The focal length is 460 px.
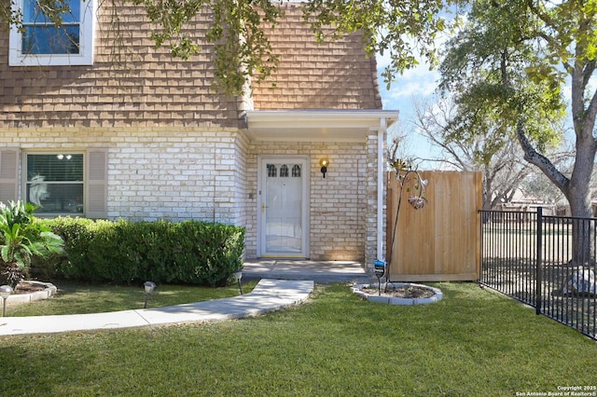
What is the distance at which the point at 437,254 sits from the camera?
8.43 meters

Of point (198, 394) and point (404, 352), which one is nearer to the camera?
point (198, 394)

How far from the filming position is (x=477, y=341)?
15.7 feet

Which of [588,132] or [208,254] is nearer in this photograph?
[208,254]

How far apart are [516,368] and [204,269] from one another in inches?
193

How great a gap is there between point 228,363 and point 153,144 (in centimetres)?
548

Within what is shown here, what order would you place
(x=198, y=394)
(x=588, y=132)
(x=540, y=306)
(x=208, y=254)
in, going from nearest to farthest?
(x=198, y=394), (x=540, y=306), (x=208, y=254), (x=588, y=132)

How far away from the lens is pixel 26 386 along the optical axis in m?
3.56

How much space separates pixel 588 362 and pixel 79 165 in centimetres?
841

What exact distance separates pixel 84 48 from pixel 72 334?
5762 millimetres

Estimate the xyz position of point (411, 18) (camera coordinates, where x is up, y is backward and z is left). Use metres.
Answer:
(2.49, -6.40, -1.57)

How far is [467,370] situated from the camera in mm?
3996

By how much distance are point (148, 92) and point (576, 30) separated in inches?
261

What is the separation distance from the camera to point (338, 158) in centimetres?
1016

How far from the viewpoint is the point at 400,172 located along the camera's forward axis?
8.35 metres

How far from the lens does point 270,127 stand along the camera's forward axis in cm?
863

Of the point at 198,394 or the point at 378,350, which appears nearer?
the point at 198,394

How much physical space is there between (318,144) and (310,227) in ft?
6.01

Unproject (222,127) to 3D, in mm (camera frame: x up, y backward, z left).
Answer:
(1275, -8273, 1358)

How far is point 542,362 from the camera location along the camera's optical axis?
4211mm

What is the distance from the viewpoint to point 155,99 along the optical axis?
8.34 m

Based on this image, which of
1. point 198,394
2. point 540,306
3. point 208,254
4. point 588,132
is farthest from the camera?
point 588,132

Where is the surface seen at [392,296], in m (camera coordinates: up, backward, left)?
(-1.44, -6.78, -1.37)
